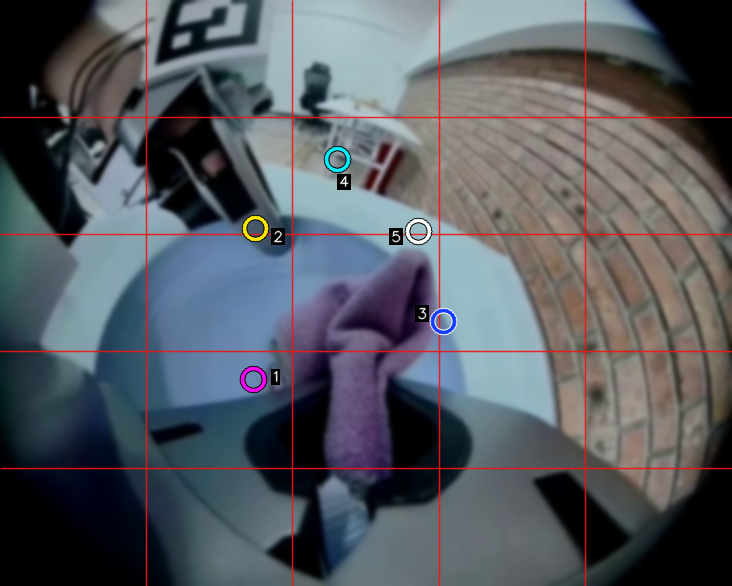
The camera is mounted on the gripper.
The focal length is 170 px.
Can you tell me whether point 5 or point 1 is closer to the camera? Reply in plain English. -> Point 1 is the nearer one.
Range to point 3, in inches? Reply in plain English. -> Roughly 5.2 inches from the viewpoint.
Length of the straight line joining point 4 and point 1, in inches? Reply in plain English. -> 97.6 inches or so.
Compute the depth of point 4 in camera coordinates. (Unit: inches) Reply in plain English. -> The camera is 73.8 inches from point 4.
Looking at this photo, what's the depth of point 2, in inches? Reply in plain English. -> It's 4.0 inches away.
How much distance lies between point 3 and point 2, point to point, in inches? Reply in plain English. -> Estimated: 6.2 inches.
